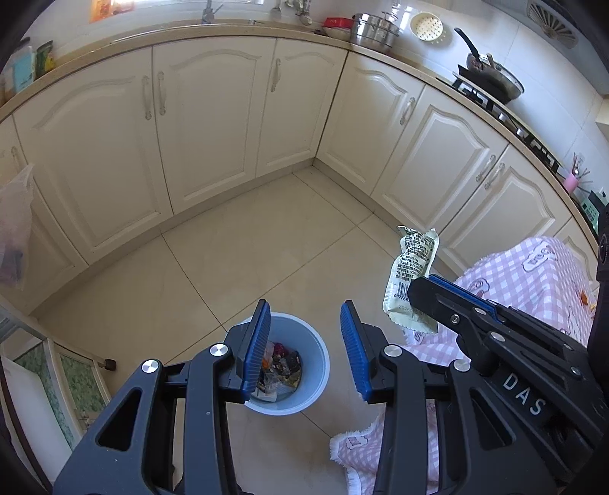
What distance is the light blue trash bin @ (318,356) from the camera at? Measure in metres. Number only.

0.537

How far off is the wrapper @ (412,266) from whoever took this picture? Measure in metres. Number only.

0.137

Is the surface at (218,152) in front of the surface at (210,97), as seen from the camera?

no

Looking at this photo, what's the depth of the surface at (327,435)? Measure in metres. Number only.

0.583

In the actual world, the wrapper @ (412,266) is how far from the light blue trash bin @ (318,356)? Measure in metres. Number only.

0.476

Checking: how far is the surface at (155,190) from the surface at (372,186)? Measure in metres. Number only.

1.002

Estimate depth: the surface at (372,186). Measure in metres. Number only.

1.160

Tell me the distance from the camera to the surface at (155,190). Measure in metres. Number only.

0.704

